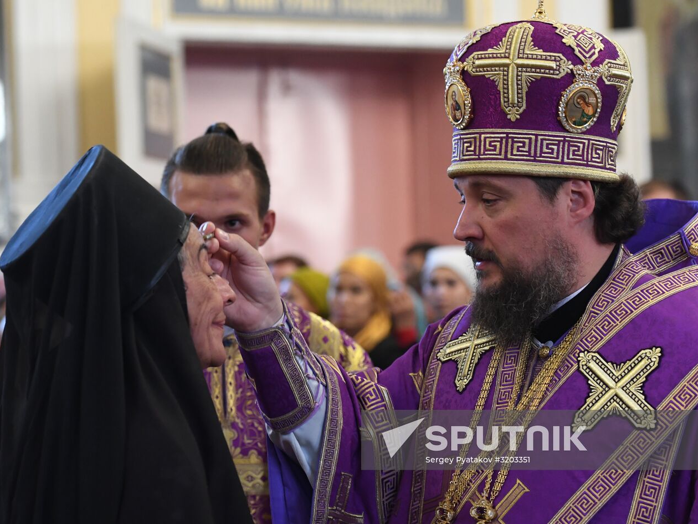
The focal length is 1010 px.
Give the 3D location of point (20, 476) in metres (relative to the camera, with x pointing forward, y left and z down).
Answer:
(1.77, 0.58, 0.38)

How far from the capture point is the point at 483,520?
7.59 ft

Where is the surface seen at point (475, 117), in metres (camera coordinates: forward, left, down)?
(2.50, -0.31, -0.36)

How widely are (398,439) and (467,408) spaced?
20 cm

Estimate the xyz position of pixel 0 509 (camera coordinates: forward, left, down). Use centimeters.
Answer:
(181, 63, 44)

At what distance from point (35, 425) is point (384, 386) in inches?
42.7

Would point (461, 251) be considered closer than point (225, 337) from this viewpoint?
No

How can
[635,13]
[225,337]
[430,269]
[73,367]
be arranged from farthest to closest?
[635,13] → [430,269] → [225,337] → [73,367]

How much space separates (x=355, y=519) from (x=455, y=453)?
0.29 m

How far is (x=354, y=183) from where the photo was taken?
10416 millimetres

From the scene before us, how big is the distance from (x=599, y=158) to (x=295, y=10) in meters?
6.69

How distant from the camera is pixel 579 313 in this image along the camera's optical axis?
248cm

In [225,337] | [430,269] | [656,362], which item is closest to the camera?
[656,362]

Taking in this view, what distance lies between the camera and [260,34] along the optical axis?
28.6 ft

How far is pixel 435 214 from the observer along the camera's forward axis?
10.2m

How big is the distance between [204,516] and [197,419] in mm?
192

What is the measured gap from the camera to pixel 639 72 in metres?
8.81

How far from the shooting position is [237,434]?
275 cm

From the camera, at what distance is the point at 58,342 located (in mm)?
1824

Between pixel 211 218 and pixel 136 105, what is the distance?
17.3ft

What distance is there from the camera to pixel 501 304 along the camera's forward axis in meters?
2.45

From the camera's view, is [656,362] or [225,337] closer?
[656,362]

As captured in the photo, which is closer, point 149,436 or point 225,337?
point 149,436
